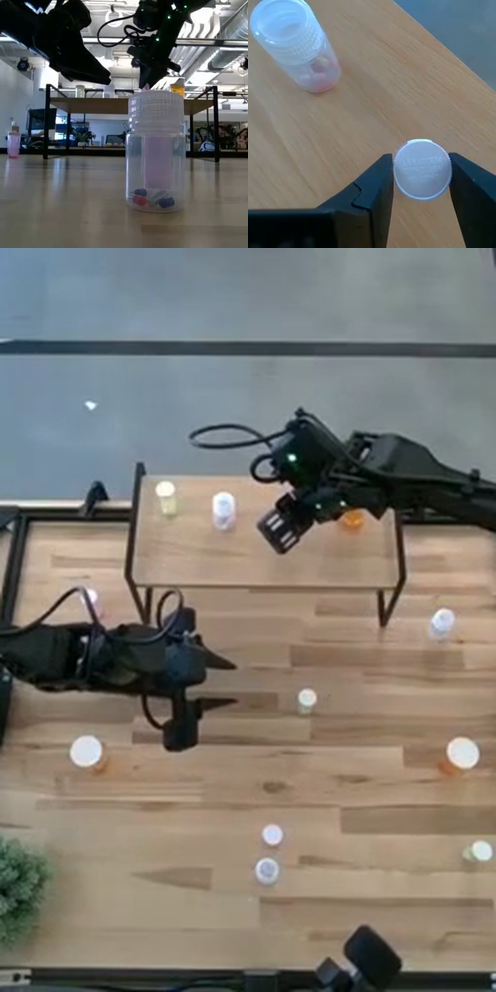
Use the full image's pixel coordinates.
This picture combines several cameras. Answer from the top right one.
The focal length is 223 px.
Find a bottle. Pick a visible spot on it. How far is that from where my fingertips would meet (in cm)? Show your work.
Where the fingertips would meet: pixel (423, 162), depth ≈ 10.9 cm
Bottle: pixel (297, 48), depth ≈ 12.3 cm
Ahead = object depth - fingertip depth = 12.3 - 10.9 = 1.4 cm
Right of the fingertips ≈ -6.8 cm
Down from the fingertips ≈ -6.1 cm
Straight-line distance = √(ahead² + right² + down²) = √(1.4² + (-6.8)² + (-6.1)²) = 9.2 cm
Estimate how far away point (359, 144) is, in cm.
15.7
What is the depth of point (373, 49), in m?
0.175
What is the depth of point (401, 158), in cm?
9.6
